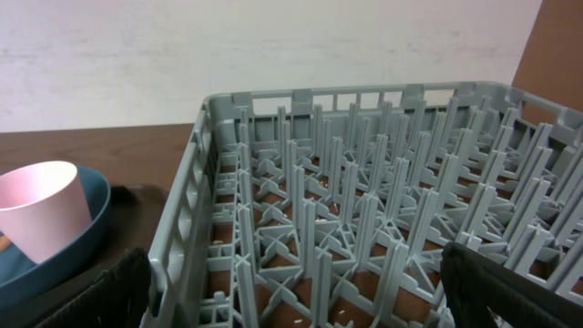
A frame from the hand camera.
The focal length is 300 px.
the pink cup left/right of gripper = left
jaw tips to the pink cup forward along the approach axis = 13.8 cm
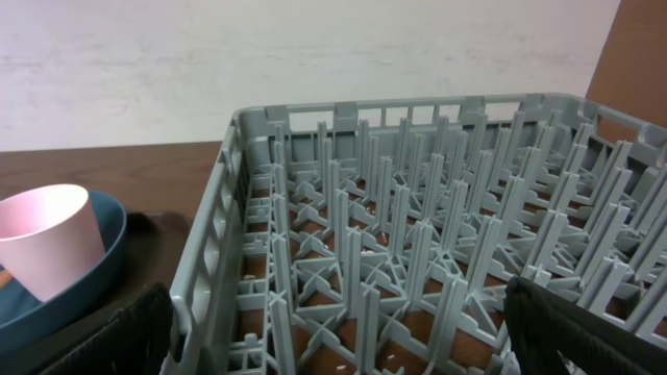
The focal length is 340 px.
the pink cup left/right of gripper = left
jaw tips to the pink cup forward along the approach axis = 13.8 cm
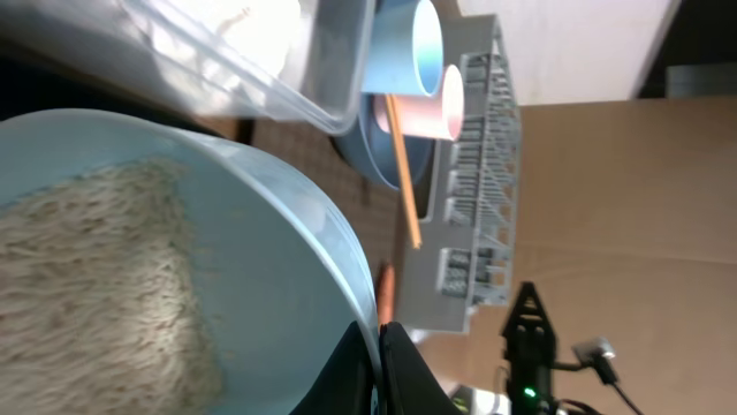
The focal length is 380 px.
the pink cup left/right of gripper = right
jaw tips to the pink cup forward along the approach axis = 30.5 cm
